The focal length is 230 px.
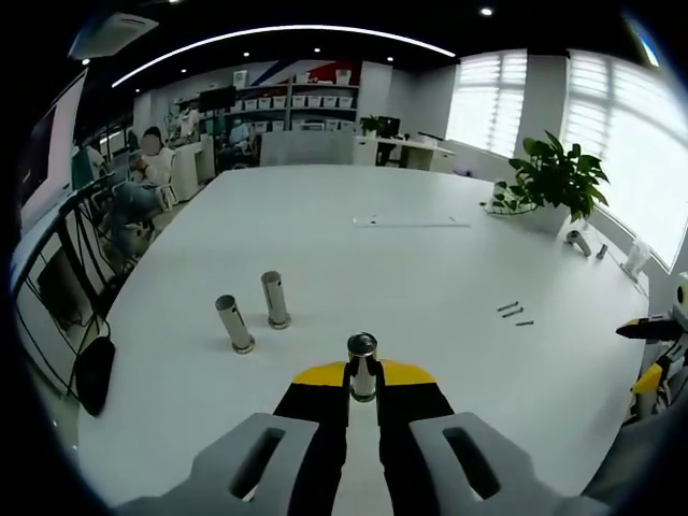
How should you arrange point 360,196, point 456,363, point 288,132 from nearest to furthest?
point 456,363 → point 360,196 → point 288,132

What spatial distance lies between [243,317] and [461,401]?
25.2 centimetres

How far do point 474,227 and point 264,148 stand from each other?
90.2cm

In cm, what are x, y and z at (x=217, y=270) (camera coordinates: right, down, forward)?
(-21.1, 1.1, 29.7)

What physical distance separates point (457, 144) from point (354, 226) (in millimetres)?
3643

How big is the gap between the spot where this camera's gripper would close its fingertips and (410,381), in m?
0.037

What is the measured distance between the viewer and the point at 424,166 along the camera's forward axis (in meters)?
2.971

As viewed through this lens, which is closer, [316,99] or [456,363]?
[456,363]

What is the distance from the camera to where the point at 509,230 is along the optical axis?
1.801 feet

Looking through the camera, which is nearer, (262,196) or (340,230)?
(340,230)

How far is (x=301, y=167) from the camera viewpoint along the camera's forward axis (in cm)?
85.8

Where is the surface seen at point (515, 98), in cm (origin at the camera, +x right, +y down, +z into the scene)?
(203.8, -213.7, 182.7)

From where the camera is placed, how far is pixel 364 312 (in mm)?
266

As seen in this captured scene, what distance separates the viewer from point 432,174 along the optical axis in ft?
3.246

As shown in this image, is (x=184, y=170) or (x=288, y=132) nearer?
(x=288, y=132)

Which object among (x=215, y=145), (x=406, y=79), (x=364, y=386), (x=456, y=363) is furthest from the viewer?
(x=406, y=79)

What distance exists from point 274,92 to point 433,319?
16.760 feet

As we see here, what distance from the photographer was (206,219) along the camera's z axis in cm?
42.6

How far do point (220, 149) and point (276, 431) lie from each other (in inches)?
166.41

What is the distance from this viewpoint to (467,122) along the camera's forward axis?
9.368 ft

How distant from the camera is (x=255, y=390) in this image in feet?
0.555

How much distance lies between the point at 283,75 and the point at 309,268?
17.457ft

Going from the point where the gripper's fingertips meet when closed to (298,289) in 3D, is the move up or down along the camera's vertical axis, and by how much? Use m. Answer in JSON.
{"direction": "up", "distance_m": 0.024}

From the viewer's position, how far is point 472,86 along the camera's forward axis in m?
2.499

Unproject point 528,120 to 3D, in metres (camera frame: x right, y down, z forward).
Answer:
(2.014, -1.684, 1.730)

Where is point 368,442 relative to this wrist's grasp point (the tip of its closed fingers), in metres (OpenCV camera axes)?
(0.005, 0.087, 0.028)

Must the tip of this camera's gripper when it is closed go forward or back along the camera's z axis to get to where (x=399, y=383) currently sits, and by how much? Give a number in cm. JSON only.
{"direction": "back", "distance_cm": 3.2}
